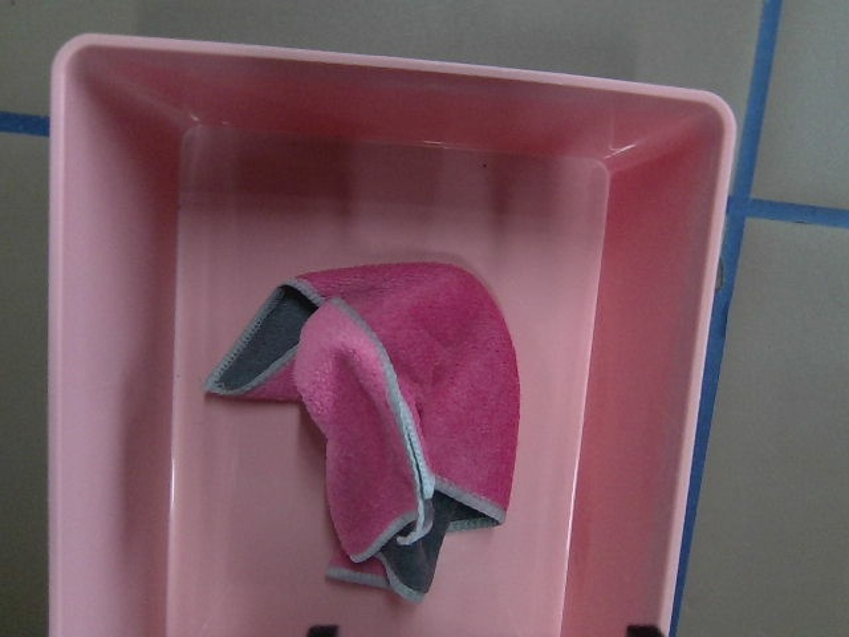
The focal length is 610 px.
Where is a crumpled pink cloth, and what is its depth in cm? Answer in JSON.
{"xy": [411, 412], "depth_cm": 25.9}
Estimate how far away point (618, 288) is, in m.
0.312
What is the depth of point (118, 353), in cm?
26.9
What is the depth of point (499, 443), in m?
0.319
